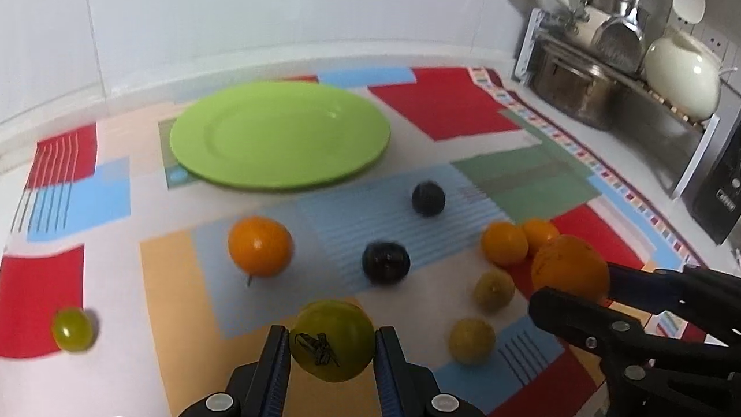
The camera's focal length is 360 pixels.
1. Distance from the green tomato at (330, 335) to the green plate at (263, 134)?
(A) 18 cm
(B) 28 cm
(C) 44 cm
B
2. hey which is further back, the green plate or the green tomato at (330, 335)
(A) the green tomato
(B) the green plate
B
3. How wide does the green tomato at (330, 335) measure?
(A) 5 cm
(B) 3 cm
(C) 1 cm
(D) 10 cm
B
